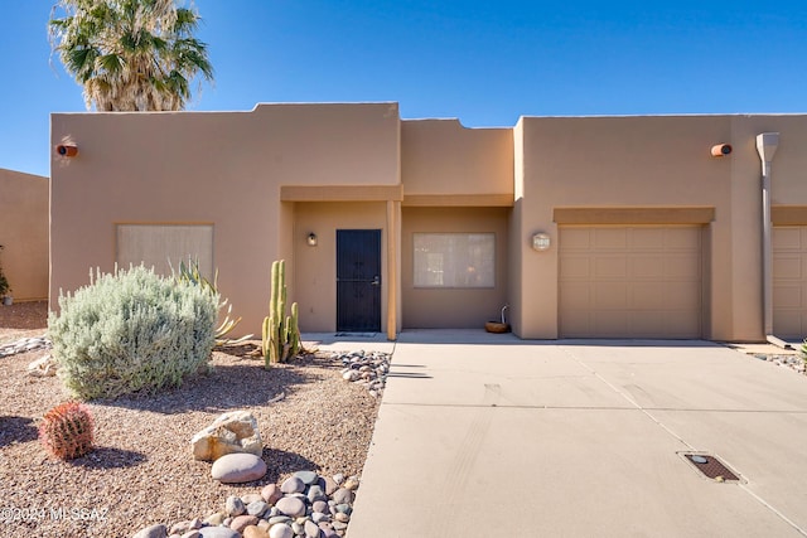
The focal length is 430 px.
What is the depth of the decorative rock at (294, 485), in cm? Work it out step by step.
Edge pixels: (280, 485), (305, 485)
True size ≈ 16.4 cm
Size in pixels = 305 - 280 = 25 px
Depth = focal length * true size / size in pixels = 430 * 16.4 / 25 = 282.1 cm
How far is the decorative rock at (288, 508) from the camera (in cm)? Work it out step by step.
Edge pixels: (275, 507), (306, 507)
True size ≈ 18.9 cm
Size in pixels = 306 - 275 = 31 px
Depth = focal length * true size / size in pixels = 430 * 18.9 / 31 = 262.2 cm
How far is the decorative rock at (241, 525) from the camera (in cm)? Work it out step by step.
Edge pixels: (232, 529), (254, 516)
True size ≈ 14.5 cm
Size in pixels = sqrt((254 - 232)^2 + (529 - 516)^2) = 26 px
Depth = focal length * true size / size in pixels = 430 * 14.5 / 26 = 239.8 cm
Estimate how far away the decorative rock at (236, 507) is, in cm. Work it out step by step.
Edge pixels: (228, 496), (241, 515)
True size ≈ 13.6 cm
Size in pixels = sqrt((241 - 228)^2 + (515 - 496)^2) = 23 px
Depth = focal length * true size / size in pixels = 430 * 13.6 / 23 = 254.3 cm
